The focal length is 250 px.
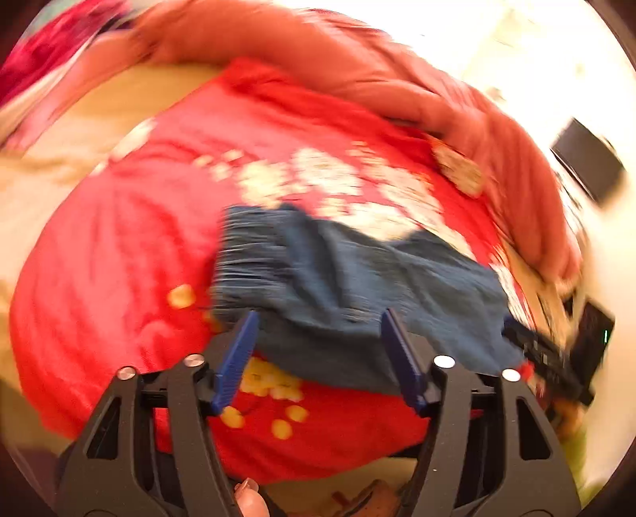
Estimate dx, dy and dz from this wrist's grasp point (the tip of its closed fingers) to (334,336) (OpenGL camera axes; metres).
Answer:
(0.011, -0.015, -0.012)

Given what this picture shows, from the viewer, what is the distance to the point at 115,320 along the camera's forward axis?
11.8 cm

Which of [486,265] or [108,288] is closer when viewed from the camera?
[108,288]

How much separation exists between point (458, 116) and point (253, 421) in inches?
30.04

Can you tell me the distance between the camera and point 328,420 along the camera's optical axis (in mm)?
148

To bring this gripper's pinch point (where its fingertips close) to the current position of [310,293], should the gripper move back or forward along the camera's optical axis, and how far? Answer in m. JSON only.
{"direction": "forward", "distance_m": 0.020}

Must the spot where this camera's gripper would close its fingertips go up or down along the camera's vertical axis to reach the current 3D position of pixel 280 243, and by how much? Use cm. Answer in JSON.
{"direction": "up", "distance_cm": 4.2}

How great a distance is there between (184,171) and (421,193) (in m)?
0.423

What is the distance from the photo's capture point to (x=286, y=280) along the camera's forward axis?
151 millimetres

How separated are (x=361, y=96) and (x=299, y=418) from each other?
24.81 inches

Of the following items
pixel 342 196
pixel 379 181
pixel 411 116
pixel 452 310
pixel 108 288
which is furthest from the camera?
pixel 411 116

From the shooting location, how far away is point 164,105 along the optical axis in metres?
0.309

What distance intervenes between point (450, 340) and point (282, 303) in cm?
20.3

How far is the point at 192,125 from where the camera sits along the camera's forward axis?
0.268 meters

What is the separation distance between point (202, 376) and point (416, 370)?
2.78 inches

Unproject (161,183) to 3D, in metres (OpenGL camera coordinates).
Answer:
(-0.156, 0.071, -0.203)

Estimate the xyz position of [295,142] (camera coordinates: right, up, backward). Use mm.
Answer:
(-34, 179, -362)

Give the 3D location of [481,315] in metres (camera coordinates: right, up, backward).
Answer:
(0.236, -0.087, -0.286)

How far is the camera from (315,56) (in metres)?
0.436

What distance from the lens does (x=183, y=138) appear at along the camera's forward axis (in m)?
0.250

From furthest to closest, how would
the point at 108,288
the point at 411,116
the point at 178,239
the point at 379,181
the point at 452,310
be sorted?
1. the point at 411,116
2. the point at 379,181
3. the point at 452,310
4. the point at 178,239
5. the point at 108,288

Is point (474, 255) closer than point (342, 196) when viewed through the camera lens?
No

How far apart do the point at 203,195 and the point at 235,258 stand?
4.56 inches

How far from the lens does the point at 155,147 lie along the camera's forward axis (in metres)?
0.224

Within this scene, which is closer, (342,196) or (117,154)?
(117,154)

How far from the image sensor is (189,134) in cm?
25.7

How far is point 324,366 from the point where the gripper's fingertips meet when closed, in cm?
3.9
